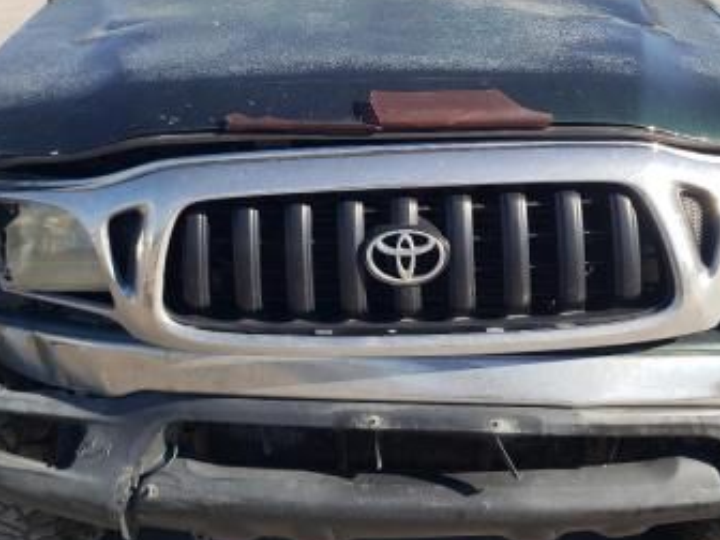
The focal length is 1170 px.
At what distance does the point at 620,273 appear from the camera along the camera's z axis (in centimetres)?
210

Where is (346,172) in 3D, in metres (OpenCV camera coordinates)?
(-0.02, -0.17, 2.07)

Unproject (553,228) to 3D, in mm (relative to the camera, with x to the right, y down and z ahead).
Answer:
(350, -76, 2122)

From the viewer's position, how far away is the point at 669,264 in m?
2.10

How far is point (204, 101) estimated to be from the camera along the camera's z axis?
2.21m

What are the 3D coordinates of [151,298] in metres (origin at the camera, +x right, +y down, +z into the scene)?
(-0.37, 0.05, 2.10)

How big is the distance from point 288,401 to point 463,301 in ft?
1.19

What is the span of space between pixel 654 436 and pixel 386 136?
0.72m

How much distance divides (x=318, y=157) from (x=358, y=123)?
3.9 inches

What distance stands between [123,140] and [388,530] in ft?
2.84

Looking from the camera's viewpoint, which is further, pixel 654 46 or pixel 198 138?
pixel 654 46

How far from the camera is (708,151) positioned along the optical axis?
2.18 metres

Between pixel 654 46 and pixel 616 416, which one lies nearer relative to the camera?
pixel 616 416

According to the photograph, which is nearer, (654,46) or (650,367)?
(650,367)

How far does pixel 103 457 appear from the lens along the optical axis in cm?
217

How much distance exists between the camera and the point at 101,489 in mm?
2163

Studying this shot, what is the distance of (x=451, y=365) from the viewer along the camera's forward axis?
2094 millimetres

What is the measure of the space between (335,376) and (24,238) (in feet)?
2.13

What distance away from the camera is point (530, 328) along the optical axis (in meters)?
2.11

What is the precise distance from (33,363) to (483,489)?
34.1 inches

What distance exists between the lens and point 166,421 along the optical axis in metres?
2.14
